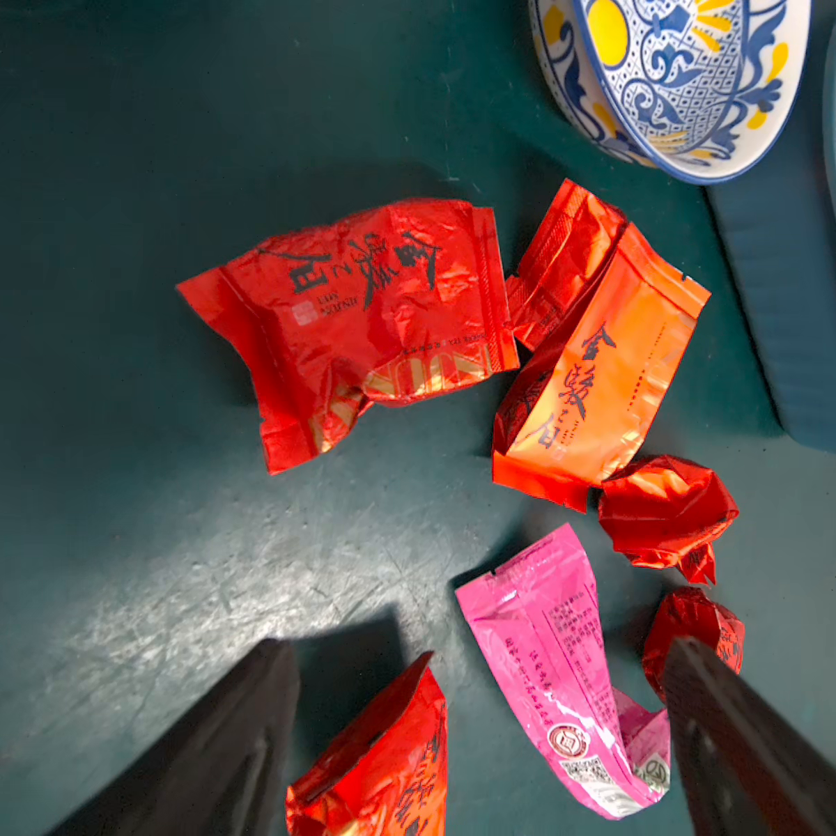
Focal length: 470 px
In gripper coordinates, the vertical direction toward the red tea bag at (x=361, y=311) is up.
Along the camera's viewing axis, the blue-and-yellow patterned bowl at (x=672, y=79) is 19.1 cm out.
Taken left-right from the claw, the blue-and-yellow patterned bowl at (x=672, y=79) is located 7.7 cm to the right.
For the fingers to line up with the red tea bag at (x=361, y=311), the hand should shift 3.4 cm to the left.
